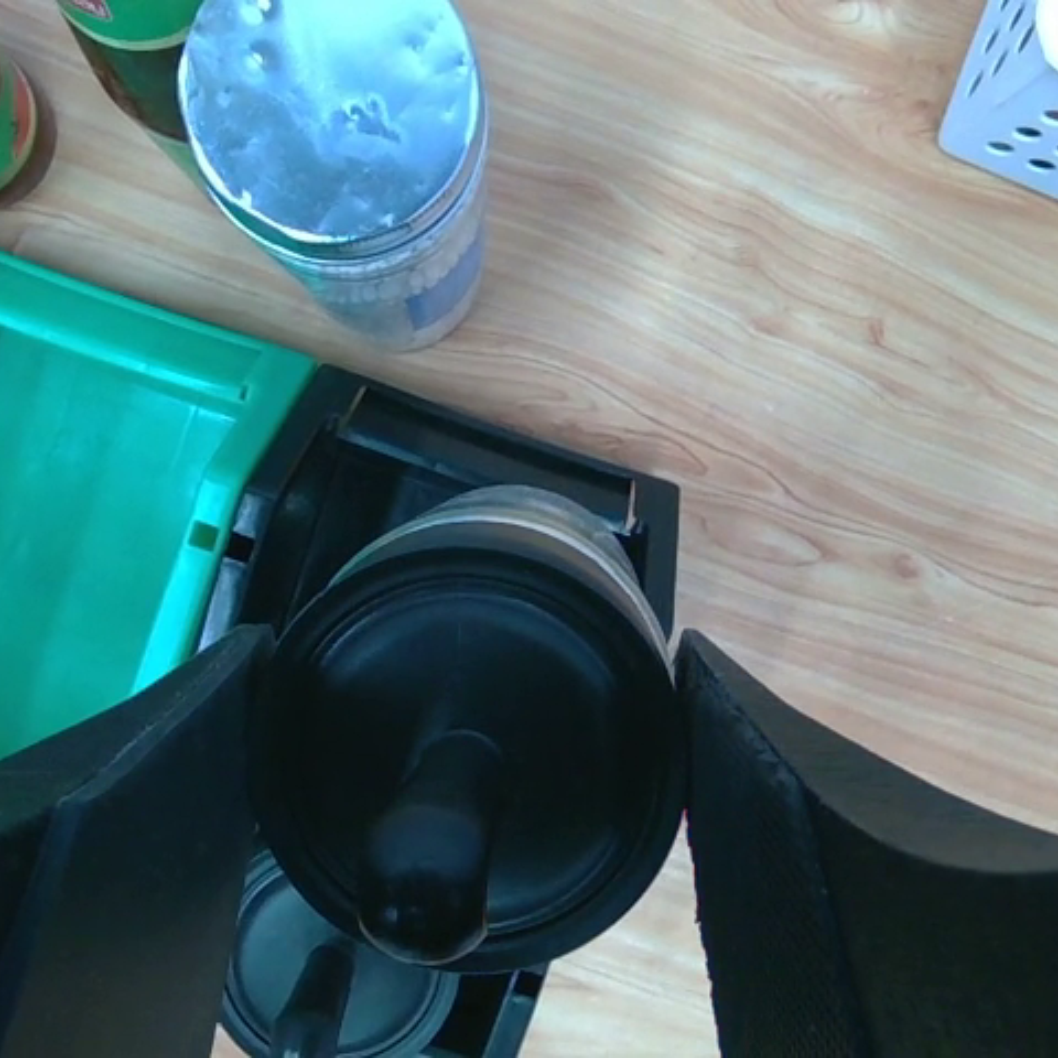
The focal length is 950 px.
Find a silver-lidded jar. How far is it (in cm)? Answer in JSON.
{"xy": [331, 87], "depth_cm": 17.4}
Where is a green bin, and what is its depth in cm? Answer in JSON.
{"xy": [25, 424], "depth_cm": 32.0}
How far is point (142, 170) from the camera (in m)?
0.318
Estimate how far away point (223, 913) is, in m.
0.120
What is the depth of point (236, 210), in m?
0.177
